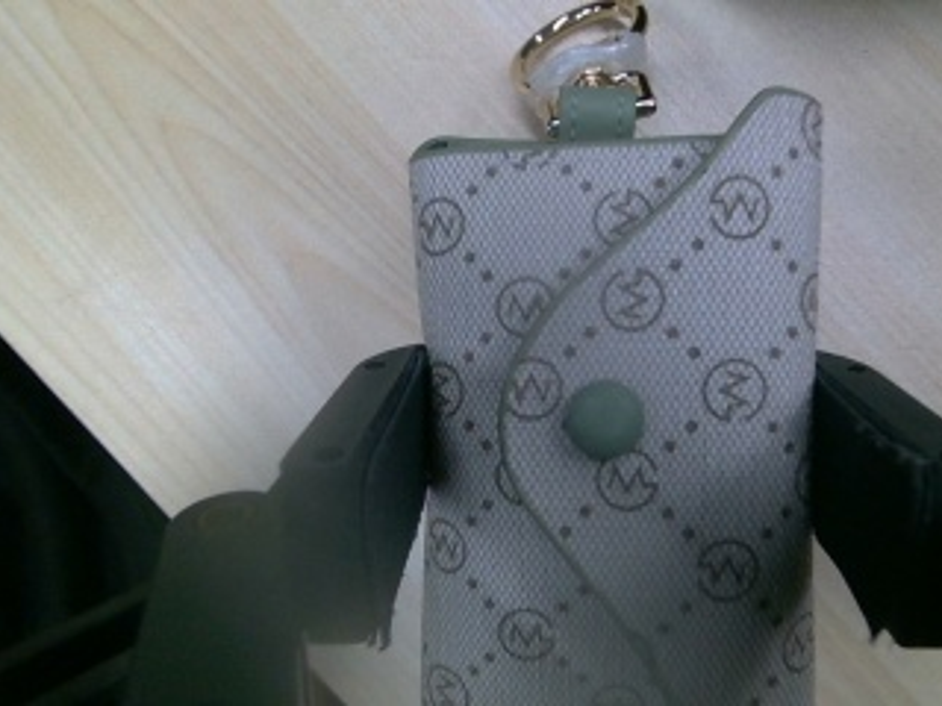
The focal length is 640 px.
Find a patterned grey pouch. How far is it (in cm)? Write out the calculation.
Position in the image: (616, 254)
Endpoints: (437, 397), (808, 397)
Size in pixels = 808 - 437 = 371 px
Actual size ≈ 5.0 cm
Depth = focal length · actual size / size in pixels = 640 · 5.0 / 371 = 8.6 cm
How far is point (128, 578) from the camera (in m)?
0.217
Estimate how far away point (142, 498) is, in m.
0.211
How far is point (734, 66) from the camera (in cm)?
13.3
